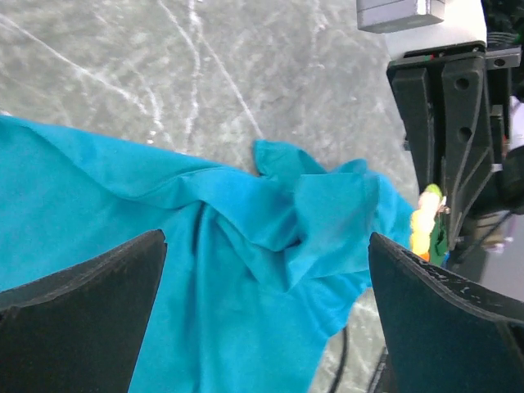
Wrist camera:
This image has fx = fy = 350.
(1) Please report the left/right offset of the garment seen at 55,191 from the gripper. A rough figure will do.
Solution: 7 in to the left
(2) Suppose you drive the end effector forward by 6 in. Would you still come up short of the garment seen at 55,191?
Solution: No
